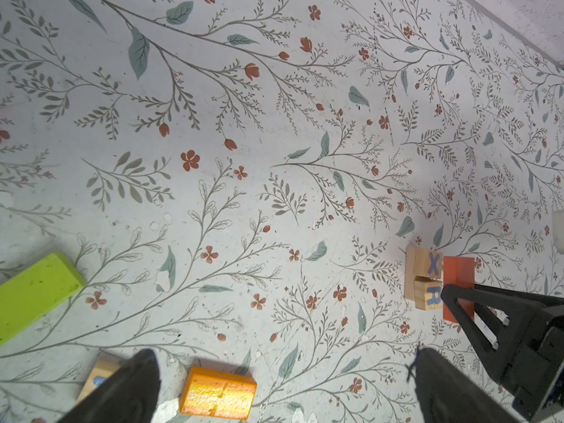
the yellow block at pixel (217,394) forward offset from the fingertips along the gripper's pointing direction: 8 centimetres
Cam view up-or-down from the tool axis for the yellow block at pixel (217,394): down
fingertip-to-lime-green rectangular wooden block at pixel (10,308) lateral offset: 18 centimetres left
TCP lateral offset to the yellow block at pixel (217,394): 6 centimetres left
remaining TCP advance to the lime-green rectangular wooden block at pixel (10,308): 7 centimetres
